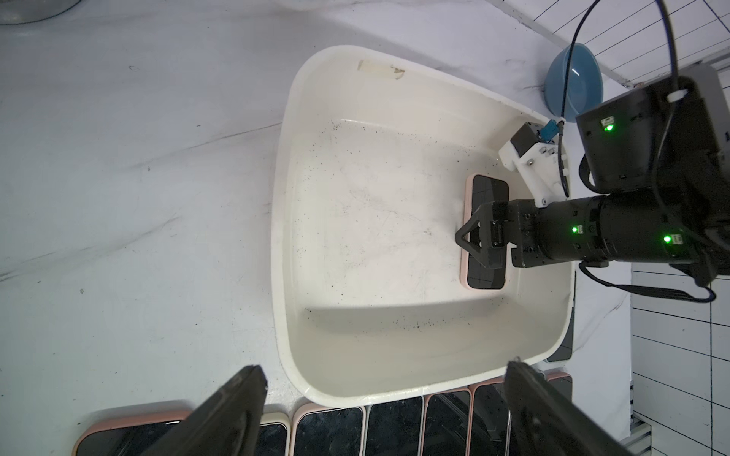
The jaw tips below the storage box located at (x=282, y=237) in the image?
yes

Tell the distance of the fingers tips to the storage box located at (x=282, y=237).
11.7 centimetres

